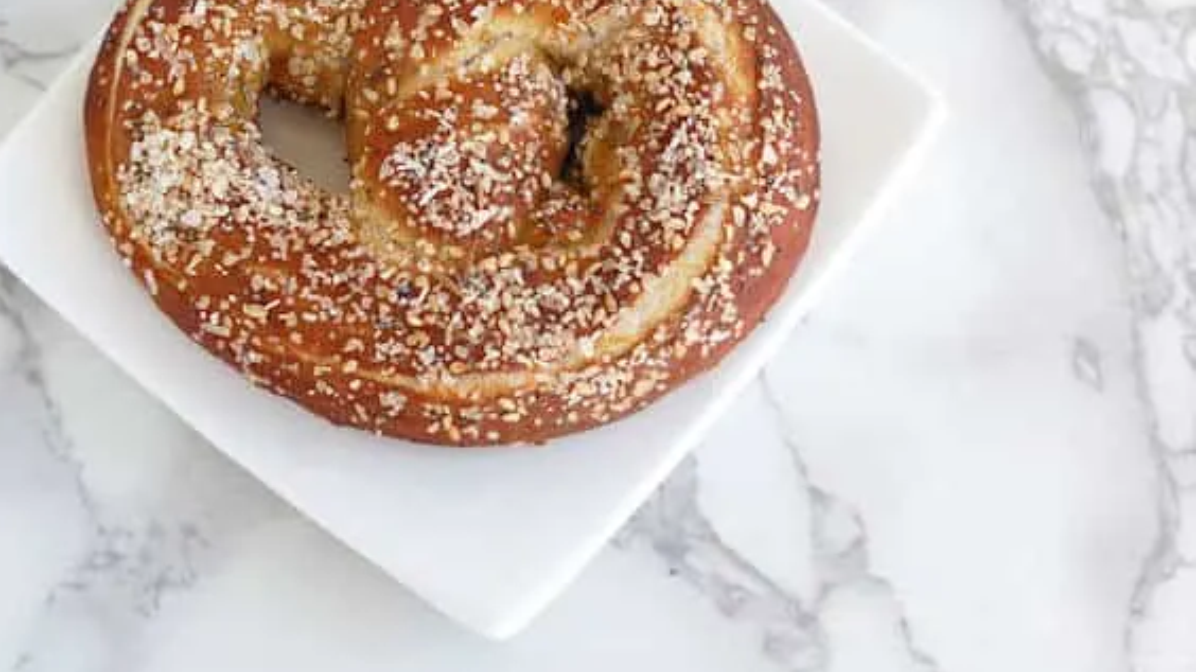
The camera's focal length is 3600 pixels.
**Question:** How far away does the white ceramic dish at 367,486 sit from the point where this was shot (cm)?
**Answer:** Its depth is about 64.4 centimeters.

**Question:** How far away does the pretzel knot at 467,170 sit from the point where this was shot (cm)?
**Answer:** Its depth is about 62.8 centimeters.

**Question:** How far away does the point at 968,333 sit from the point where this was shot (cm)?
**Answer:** Its depth is about 68.1 centimeters.

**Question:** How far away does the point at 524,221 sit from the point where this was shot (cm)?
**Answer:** Its depth is about 63.5 centimeters.

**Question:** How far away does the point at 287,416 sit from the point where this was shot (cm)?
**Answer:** Its depth is about 64.8 centimeters.

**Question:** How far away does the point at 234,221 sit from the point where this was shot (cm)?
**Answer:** Its depth is about 63.5 centimeters.

